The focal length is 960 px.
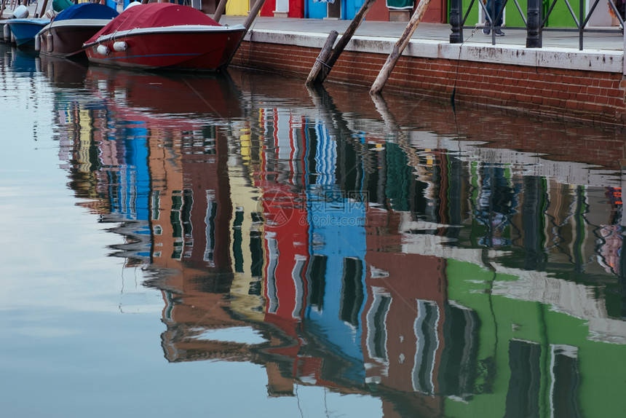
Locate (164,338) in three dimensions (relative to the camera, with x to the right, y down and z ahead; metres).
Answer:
(-0.56, 0.49, 3.64)

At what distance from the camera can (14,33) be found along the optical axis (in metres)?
29.5

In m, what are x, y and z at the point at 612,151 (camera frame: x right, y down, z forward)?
(2.54, -0.48, 8.17)

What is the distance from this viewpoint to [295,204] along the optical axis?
6203mm

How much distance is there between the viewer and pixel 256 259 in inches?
191

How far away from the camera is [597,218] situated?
225 inches

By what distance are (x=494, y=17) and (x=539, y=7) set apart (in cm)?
122

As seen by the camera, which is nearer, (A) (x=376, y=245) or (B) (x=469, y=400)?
(B) (x=469, y=400)

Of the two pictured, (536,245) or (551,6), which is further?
(551,6)

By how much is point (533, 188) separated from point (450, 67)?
5.99 metres

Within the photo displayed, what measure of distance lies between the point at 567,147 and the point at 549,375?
18.1ft

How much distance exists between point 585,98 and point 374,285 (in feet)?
20.4

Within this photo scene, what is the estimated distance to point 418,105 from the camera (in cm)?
1235

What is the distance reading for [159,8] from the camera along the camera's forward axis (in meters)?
18.9

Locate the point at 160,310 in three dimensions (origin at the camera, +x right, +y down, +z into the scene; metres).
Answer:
(-0.63, 0.42, 3.99)

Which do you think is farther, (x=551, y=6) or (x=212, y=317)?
(x=551, y=6)

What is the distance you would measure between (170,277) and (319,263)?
74cm

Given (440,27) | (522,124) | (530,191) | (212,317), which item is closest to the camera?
(212,317)

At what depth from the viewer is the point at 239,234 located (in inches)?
211

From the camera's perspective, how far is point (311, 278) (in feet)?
14.8

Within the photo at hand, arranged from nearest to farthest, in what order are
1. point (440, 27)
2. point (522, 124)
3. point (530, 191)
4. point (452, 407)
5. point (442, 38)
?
1. point (452, 407)
2. point (530, 191)
3. point (522, 124)
4. point (442, 38)
5. point (440, 27)

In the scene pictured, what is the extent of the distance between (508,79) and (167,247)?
23.2 feet

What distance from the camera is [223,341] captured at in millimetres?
3627
